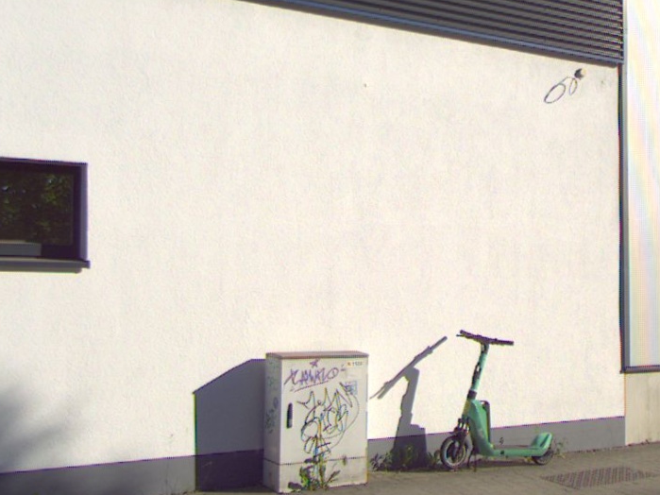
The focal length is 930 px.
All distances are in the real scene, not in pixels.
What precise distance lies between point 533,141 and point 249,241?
10.4 feet

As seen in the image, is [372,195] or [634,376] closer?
[372,195]

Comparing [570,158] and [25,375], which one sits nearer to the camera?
[25,375]

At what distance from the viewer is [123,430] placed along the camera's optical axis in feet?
23.5

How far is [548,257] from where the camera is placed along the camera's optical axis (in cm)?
916

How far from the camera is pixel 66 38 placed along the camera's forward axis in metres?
7.12

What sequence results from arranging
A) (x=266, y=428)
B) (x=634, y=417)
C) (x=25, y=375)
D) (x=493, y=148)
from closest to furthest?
(x=25, y=375)
(x=266, y=428)
(x=493, y=148)
(x=634, y=417)

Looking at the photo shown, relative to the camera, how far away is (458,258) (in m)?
8.66

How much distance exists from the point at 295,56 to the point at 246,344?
2364 mm

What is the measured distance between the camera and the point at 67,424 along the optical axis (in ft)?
23.1

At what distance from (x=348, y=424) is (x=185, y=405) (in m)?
1.31

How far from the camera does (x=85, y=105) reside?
718 centimetres

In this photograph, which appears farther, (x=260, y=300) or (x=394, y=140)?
(x=394, y=140)

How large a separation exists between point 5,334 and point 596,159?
5920 millimetres

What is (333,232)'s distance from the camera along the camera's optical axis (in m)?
8.08

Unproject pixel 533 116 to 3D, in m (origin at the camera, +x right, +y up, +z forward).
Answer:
(2.03, 1.26, 9.16)

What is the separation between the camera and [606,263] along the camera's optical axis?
9487 millimetres

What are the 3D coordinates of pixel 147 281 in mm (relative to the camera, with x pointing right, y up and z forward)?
(-1389, -248, 7335)

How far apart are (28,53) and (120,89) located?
669 mm

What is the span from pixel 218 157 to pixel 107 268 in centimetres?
123

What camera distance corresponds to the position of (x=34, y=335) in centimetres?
693

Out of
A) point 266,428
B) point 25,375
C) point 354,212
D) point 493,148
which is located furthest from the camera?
point 493,148

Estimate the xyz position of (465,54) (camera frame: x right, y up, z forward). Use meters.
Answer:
(1.30, 1.76, 8.80)
